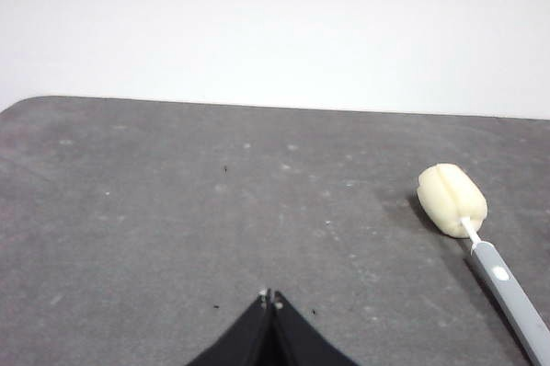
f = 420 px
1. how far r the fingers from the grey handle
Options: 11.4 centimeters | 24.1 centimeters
24.1 centimeters
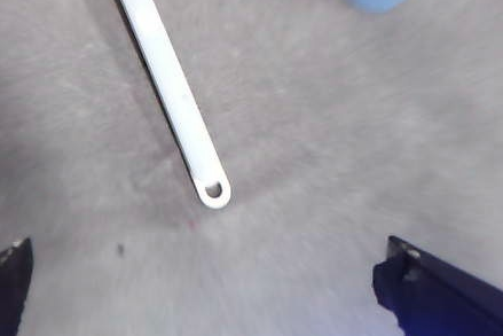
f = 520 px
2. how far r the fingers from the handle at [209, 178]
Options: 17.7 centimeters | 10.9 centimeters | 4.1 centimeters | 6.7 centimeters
17.7 centimeters
